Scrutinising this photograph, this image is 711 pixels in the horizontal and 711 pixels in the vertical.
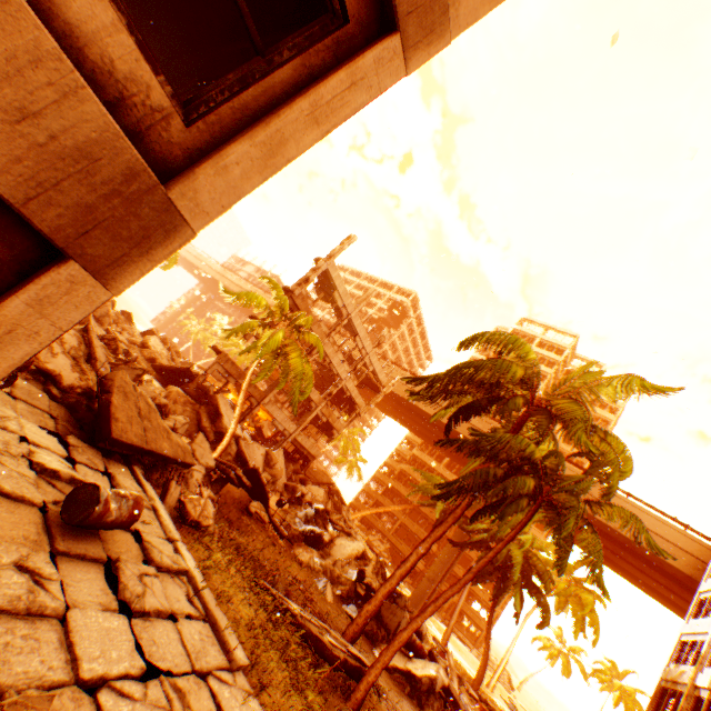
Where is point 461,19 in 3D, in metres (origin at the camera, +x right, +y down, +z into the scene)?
(0.98, -3.11, 3.29)

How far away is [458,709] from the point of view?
42.1ft

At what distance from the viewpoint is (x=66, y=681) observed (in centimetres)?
327

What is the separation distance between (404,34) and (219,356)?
66.6 ft

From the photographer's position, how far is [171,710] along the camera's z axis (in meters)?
3.84

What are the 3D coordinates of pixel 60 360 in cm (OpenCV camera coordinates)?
(-727, 12, 877)

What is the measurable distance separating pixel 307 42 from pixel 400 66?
87 cm

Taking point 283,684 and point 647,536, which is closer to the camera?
point 283,684

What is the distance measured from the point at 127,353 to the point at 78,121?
20.0m

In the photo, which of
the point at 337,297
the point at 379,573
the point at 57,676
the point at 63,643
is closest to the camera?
the point at 57,676

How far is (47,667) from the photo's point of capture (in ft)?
10.6

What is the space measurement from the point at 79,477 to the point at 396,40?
7.40 m

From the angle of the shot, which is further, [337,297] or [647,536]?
[337,297]

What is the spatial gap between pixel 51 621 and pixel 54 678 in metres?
0.60

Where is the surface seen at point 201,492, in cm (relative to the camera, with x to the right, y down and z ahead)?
(-400, 356, 923)

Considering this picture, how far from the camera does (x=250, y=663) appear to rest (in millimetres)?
5496

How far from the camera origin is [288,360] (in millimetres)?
17688

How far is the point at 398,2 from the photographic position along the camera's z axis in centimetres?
279

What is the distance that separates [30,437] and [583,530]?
12477mm

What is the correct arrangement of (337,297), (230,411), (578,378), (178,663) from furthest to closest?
1. (337,297)
2. (230,411)
3. (578,378)
4. (178,663)

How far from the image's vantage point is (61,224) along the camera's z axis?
1.96m

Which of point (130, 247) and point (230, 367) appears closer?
point (130, 247)

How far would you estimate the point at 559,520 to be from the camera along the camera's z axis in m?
8.75
